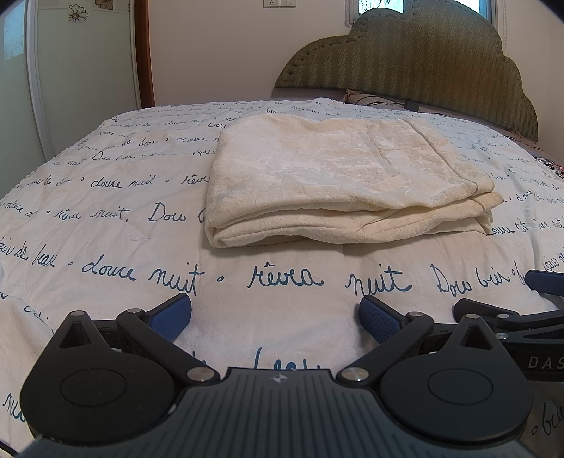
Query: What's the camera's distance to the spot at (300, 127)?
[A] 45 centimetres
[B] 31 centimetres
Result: B
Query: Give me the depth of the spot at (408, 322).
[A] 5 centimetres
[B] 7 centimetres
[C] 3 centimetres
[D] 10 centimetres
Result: D
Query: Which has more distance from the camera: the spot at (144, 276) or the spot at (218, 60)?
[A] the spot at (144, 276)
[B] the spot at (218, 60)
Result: B
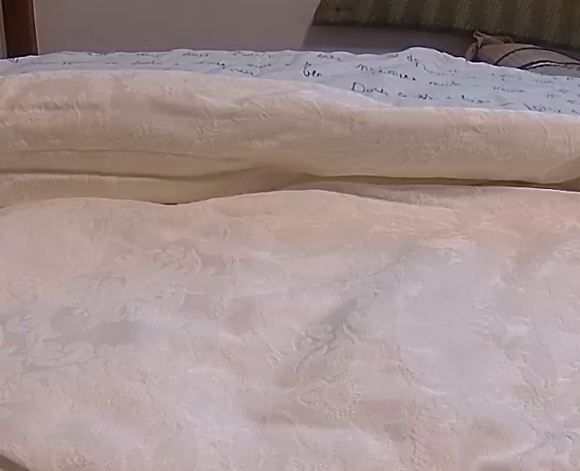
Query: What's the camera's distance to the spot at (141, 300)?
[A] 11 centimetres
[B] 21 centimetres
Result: B
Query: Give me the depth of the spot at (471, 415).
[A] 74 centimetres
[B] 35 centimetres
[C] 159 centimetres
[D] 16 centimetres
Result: D
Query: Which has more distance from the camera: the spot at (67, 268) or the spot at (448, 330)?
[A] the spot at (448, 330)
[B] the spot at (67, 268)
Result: B
